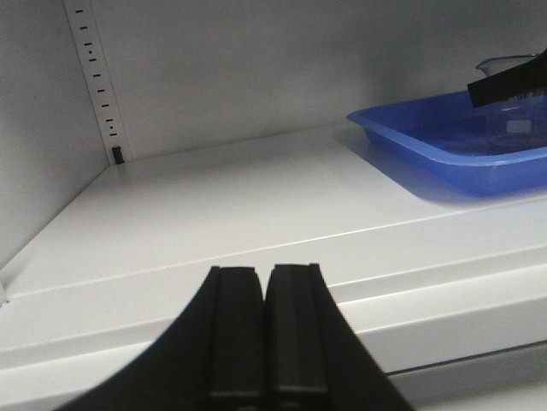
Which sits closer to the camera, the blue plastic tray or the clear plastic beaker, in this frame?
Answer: The clear plastic beaker.
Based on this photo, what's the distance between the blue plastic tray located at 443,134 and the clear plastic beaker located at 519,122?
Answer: About 10.2 centimeters.
